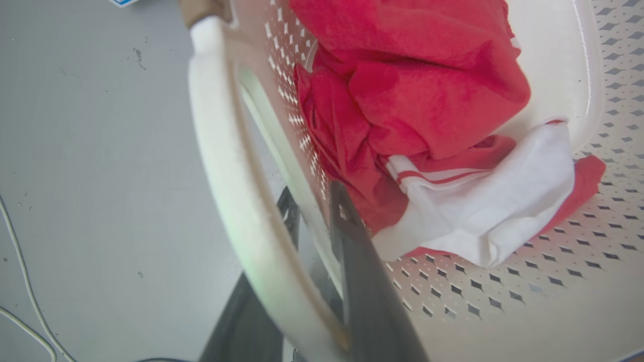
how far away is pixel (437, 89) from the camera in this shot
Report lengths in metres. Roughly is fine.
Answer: Somewhere near 0.17 m.
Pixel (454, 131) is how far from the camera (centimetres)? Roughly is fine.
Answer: Its depth is about 18 cm.
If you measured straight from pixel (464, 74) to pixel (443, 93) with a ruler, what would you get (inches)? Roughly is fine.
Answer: Close to 1 in.
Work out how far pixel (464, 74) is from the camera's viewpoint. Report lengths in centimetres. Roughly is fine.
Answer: I'd say 18 cm.
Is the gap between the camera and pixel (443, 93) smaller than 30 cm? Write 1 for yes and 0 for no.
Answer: 1
